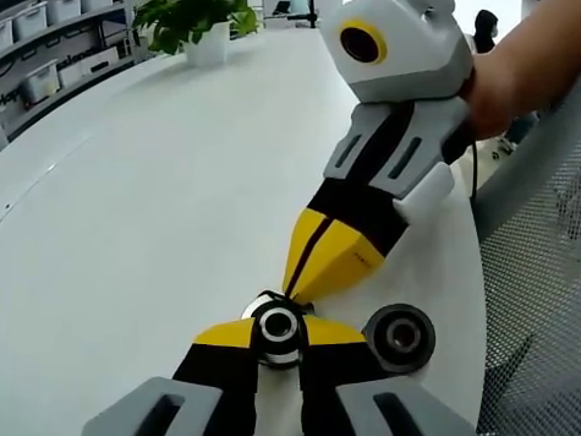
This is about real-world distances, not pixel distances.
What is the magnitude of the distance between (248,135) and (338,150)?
18.2 cm

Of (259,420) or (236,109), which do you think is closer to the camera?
(259,420)

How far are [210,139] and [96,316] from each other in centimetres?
24.1

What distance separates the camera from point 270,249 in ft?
0.60

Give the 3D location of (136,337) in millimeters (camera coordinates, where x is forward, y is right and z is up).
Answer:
(133, -99, -79)

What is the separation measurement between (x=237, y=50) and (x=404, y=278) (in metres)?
0.94

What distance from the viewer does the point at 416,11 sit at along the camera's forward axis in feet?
0.25

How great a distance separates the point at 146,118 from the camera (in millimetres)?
377

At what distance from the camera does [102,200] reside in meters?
0.23

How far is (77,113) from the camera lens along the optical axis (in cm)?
48.9

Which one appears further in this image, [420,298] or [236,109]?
[236,109]

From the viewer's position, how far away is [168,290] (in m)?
0.16

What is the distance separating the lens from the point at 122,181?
0.25 metres

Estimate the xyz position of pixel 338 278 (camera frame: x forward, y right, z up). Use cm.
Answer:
(12.6, 2.4, -3.1)

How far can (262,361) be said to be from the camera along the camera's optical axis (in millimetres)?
117

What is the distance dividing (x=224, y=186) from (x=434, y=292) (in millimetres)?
197

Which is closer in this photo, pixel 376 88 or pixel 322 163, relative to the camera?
pixel 376 88
